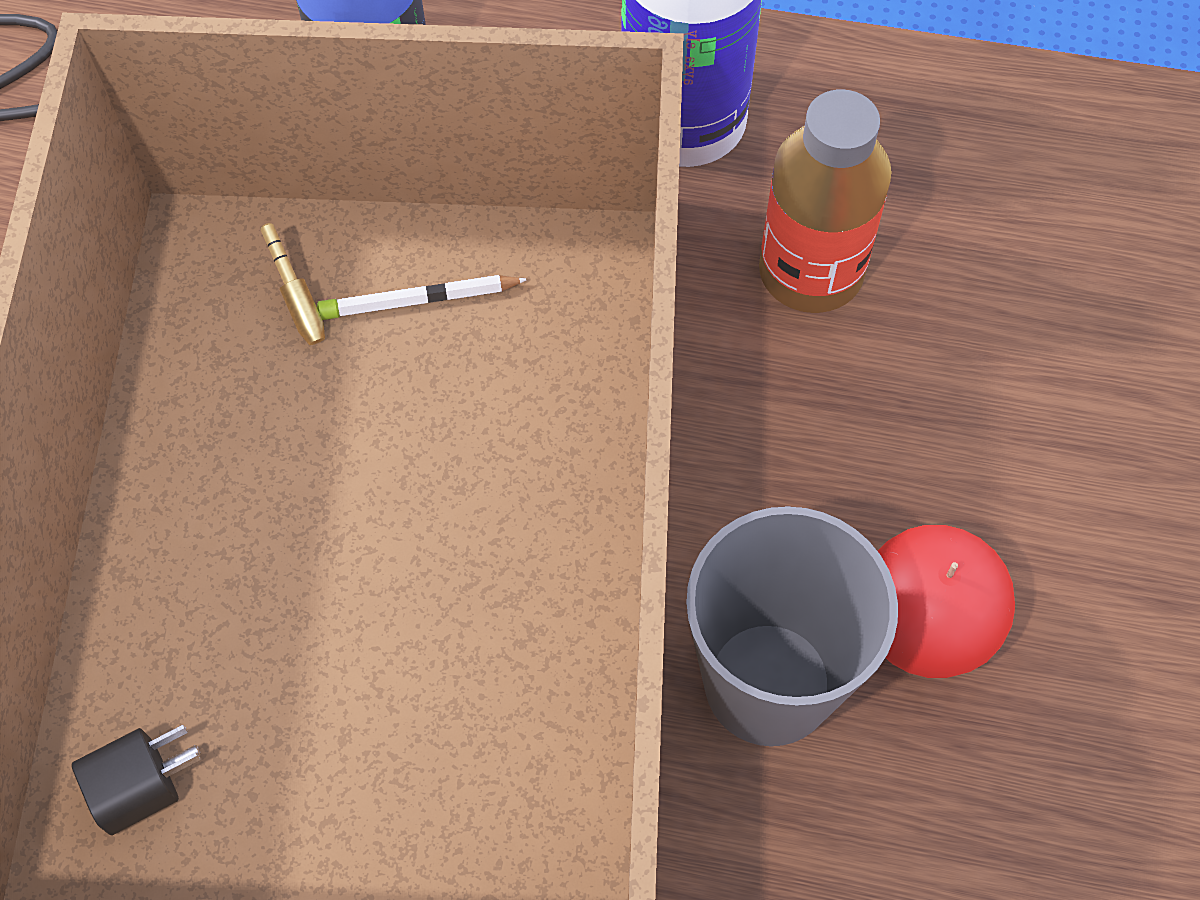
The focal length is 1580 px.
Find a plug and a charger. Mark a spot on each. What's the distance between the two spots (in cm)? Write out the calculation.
Plug: at (295, 291), depth ≈ 71.8 cm
Charger: at (130, 778), depth ≈ 61.2 cm
Difference across the image ≈ 20.3 cm
Depth difference = 71.8 − 61.2 = 10.6 cm
Total distance = √(difference across the image² + depth difference²) = √(20.3² + 10.6²) = 22.9 cm
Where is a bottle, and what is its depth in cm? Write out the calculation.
Location: (825, 204)
Edges: (770, 191), (882, 210)
Size in the image = √((882 − 770)² + (210 − 191)²) = 114 px
Real size ≈ 4.8 cm
Depth = focal length × real size ÷ size in the image = 1580 × 4.8 ÷ 114 = 66.5 cm
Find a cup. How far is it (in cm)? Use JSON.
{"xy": [787, 620], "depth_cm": 65.8}
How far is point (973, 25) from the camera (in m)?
1.68
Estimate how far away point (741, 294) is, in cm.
74.1
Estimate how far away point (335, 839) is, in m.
0.63
